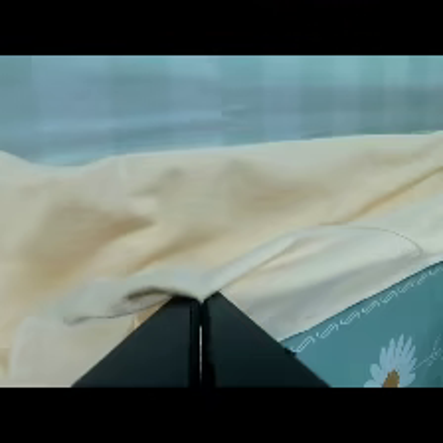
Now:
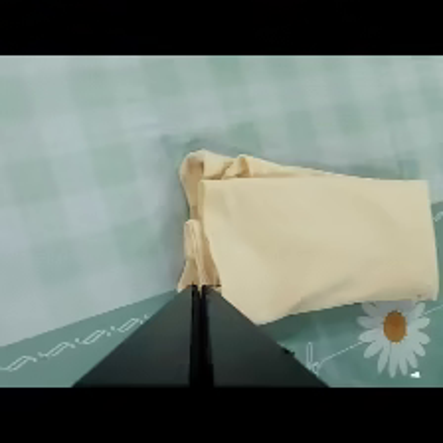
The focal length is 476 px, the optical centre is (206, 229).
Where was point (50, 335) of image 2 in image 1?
out of view
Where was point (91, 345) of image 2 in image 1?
out of view
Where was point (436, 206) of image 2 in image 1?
out of view
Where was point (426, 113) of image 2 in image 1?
out of view
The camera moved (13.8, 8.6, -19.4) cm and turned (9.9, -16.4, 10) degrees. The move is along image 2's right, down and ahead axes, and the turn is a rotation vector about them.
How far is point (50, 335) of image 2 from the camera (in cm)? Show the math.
Match in image 1: out of view, so can't triangulate
Estimated depth ≈ 43.5 cm
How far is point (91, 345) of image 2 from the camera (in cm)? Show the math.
Match in image 1: out of view, so can't triangulate
Estimated depth ≈ 45.0 cm
